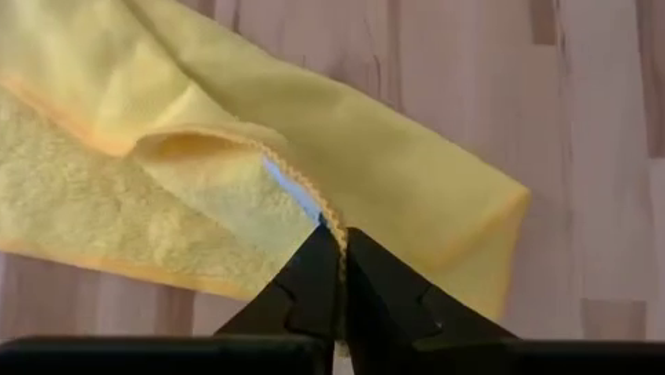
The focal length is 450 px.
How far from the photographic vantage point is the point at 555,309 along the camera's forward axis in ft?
0.695

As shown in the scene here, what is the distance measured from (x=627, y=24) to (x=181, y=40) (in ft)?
0.731

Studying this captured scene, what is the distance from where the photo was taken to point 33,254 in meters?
0.190

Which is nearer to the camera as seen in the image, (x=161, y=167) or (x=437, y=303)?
(x=437, y=303)

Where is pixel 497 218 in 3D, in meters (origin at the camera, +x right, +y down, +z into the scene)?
(0.074, 0.014, 0.206)

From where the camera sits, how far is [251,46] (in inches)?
8.20

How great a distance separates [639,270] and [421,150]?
118 millimetres

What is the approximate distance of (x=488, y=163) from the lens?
216 millimetres

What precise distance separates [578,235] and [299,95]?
14.7 centimetres

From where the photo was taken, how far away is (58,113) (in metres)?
0.192

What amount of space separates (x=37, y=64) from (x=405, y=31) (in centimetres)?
17.3

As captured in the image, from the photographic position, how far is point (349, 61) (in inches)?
8.48

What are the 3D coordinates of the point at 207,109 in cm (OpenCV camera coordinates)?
(-5.4, -3.4, 18.9)

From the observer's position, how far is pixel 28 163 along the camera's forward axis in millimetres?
191

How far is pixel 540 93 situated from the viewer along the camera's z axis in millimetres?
223

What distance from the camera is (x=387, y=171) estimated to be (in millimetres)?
205

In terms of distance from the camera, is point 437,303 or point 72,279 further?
point 72,279

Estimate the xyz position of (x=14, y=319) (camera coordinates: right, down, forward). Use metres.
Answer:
(-0.140, 0.058, 0.187)

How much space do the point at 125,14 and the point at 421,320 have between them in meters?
0.195

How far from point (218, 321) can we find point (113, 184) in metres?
0.077

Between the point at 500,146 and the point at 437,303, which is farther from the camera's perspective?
the point at 500,146
